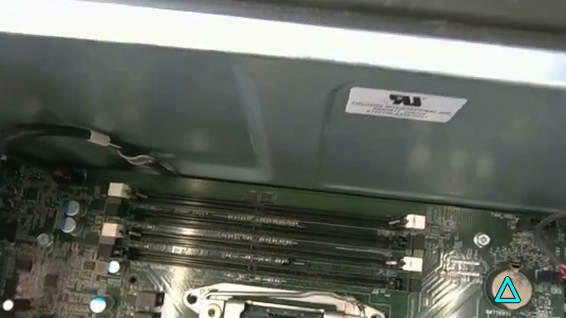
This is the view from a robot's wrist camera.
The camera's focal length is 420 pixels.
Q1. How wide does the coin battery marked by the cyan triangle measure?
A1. 0.024 m.

